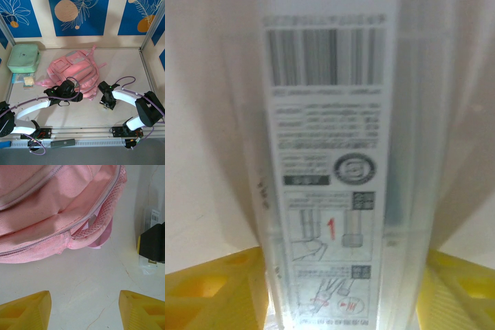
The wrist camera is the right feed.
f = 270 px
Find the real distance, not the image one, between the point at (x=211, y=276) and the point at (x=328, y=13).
0.07 meters
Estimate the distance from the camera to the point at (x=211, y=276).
0.07 meters
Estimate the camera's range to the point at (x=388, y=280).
0.08 meters
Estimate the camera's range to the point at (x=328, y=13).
0.05 meters
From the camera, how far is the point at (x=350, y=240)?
0.07 meters
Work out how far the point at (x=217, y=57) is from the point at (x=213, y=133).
0.02 meters
